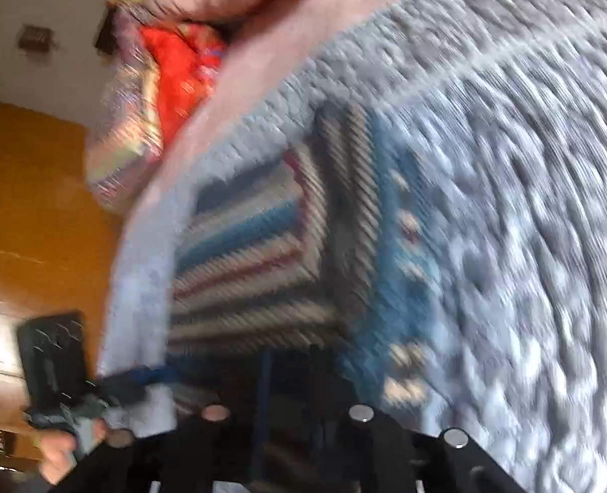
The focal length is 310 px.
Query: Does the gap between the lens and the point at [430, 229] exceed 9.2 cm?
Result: yes
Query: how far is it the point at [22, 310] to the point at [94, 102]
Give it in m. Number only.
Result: 1.379
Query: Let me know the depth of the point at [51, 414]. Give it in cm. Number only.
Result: 18.7
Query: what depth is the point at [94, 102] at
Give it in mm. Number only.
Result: 1505
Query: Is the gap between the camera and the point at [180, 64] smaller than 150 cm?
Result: yes
